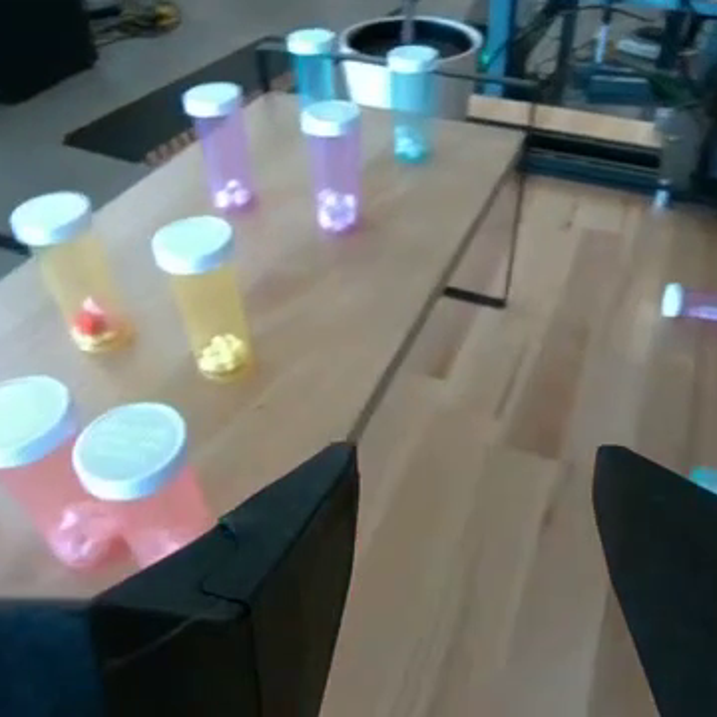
is the claw on the left of the white cap at <16, 421>? True or false?
False
Should the gripper move right or left so that it ends up farther from the yellow bottle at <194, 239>?
Right
To get to the white cap at <16, 421>, what vertical direction in the photo does the yellow bottle need to move in?
Down
